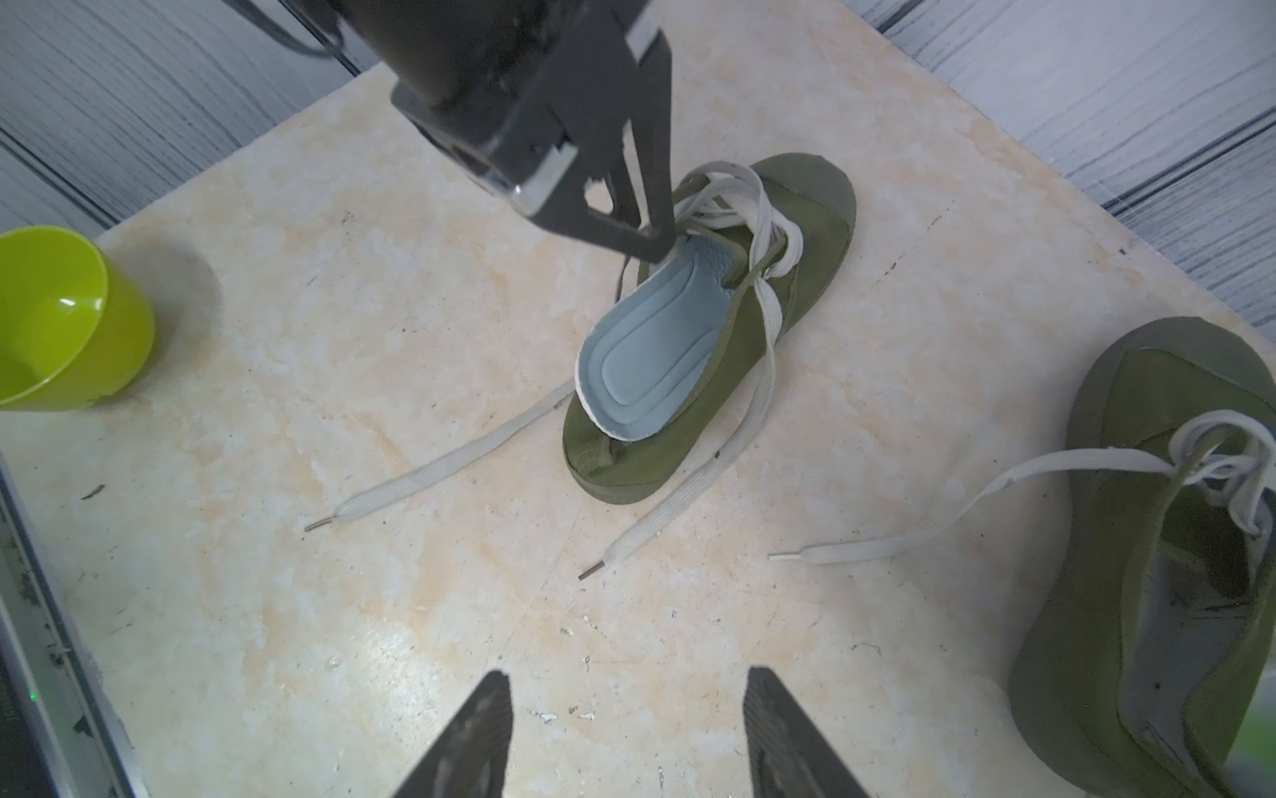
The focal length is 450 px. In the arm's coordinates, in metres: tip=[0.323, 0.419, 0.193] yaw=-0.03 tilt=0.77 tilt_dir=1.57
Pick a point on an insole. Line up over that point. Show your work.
Insole: at (648, 347)
Spot straight below the gripper: (642, 609)
Offset right in the image ≈ 0.003 m
Offset up in the image ≈ 0.119 m
Image right, in the arm's axes = (cos(yaw), sin(yaw)) = (cos(-0.03), sin(-0.03)) = (1.000, -0.030)
Image up, in the arm's axes = (-sin(yaw), cos(yaw)) = (0.030, 1.000)
Move = offset right · image right + offset up · image up = 0.003 · (1.000, -0.030) + 0.119 · (0.030, 1.000) = (0.007, 0.119) m
Target = tip + move = (0.323, 0.419) + (0.007, 0.119) = (0.330, 0.538) m
Distance to move = √(0.007² + 0.119²) = 0.119 m
Lined up to begin with (within 0.02 m)? 0.119 ≥ 0.02, so no
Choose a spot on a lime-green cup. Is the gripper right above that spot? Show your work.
Lime-green cup: at (108, 322)
Spot straight below the gripper: (642, 609)
Offset right in the image ≈ -0.333 m
Offset up in the image ≈ 0.154 m
Image right, in the arm's axes = (cos(yaw), sin(yaw)) = (cos(-0.03), sin(-0.03)) = (1.000, -0.030)
Image up, in the arm's axes = (-sin(yaw), cos(yaw)) = (0.030, 1.000)
Move = offset right · image right + offset up · image up = -0.333 · (1.000, -0.030) + 0.154 · (0.030, 1.000) = (-0.328, 0.164) m
Target = tip + move = (0.323, 0.419) + (-0.328, 0.164) = (-0.005, 0.583) m
Distance to move = √((-0.328)² + 0.164²) = 0.367 m
Lined up (within 0.02 m)? 0.367 ≥ 0.02, so no
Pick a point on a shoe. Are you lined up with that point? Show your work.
Shoe: at (1136, 671)
Spot straight below the gripper: (642, 609)
Offset right in the image ≈ 0.244 m
Offset up in the image ≈ -0.021 m
Image right, in the arm's axes = (cos(yaw), sin(yaw)) = (cos(-0.03), sin(-0.03)) = (1.000, -0.030)
Image up, in the arm's axes = (-sin(yaw), cos(yaw)) = (0.030, 1.000)
Move = offset right · image right + offset up · image up = 0.244 · (1.000, -0.030) + (-0.021) · (0.030, 1.000) = (0.243, -0.028) m
Target = tip + move = (0.323, 0.419) + (0.243, -0.028) = (0.566, 0.391) m
Distance to move = √(0.243² + (-0.028)²) = 0.245 m
Lined up (within 0.02 m)? 0.245 ≥ 0.02, so no
